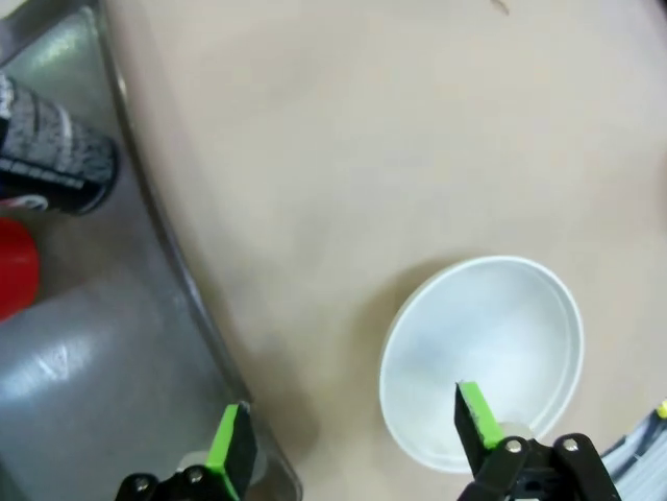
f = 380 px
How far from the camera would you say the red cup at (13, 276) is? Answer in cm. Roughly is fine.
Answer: 16
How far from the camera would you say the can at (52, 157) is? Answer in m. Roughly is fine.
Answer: 0.12
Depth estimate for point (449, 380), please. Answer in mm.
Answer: 214
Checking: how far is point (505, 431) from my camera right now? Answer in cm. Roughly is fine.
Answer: 10
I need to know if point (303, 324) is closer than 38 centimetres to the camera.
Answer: Yes.
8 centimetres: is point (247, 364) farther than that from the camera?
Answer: Yes.
